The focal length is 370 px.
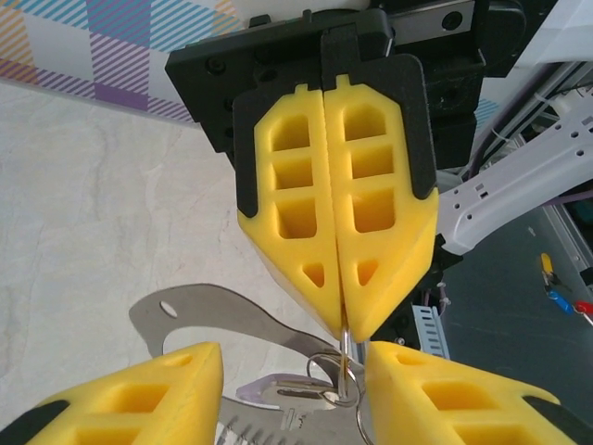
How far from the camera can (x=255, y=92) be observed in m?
0.103

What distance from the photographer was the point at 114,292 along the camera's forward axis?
410mm

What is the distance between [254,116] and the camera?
0.101 meters

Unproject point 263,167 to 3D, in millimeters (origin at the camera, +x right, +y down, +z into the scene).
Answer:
(-7, -15, 96)

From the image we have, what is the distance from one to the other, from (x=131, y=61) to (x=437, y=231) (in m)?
0.533

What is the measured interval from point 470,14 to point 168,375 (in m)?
0.130

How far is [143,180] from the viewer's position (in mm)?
511

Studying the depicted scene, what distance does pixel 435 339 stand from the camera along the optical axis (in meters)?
0.513

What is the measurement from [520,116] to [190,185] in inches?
23.15

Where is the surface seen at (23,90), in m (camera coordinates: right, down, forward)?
(-0.397, -0.198, 0.534)

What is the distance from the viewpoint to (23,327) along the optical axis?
36.1 centimetres

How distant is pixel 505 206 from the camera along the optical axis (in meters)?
0.372

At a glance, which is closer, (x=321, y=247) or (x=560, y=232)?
(x=321, y=247)

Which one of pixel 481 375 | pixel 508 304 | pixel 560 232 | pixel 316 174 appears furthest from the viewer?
pixel 560 232

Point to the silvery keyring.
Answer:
(345, 364)

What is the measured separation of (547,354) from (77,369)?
651 mm

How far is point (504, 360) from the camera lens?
0.533m

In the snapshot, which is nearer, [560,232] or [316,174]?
[316,174]
